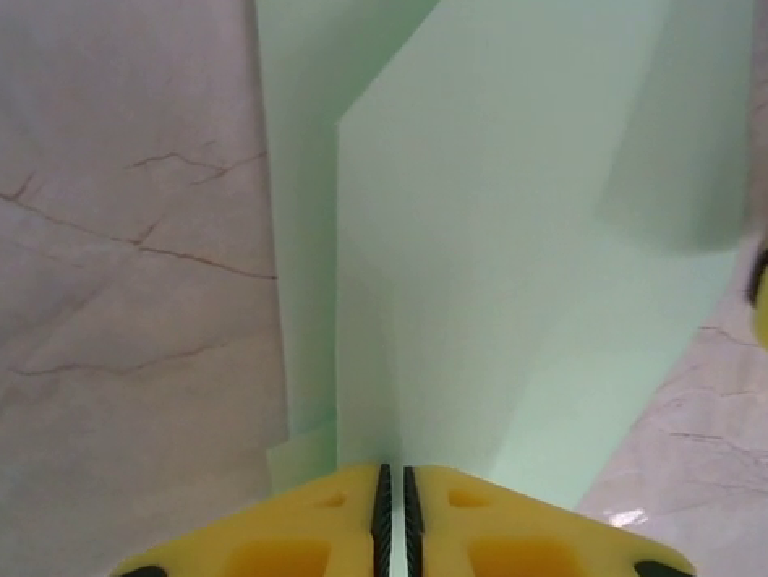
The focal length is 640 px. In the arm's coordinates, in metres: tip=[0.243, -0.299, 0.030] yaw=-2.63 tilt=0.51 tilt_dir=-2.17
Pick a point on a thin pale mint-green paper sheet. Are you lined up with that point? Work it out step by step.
Thin pale mint-green paper sheet: pixel (540, 193)
Where the gripper would land: (366, 460)
Offset right in the picture ≈ 0.032 m
Offset up in the picture ≈ 0.041 m
Picture right, in the arm's axes = (cos(yaw), sin(yaw)) = (cos(-2.63), sin(-2.63)) = (-0.872, -0.490)
Picture up, in the arm's axes = (-sin(yaw), cos(yaw)) = (0.490, -0.872)
Move = offset right × picture right + offset up × picture up = 0.032 × (-0.872, -0.490) + 0.041 × (0.490, -0.872) = (-0.008, -0.051) m
New position = tip + move = (0.243, -0.299) + (-0.008, -0.051) = (0.235, -0.350) m
Distance to move = √((-0.008)² + (-0.051)²) = 0.052 m
Lined up (within 0.02 m)? 0.052 ≥ 0.02, so no
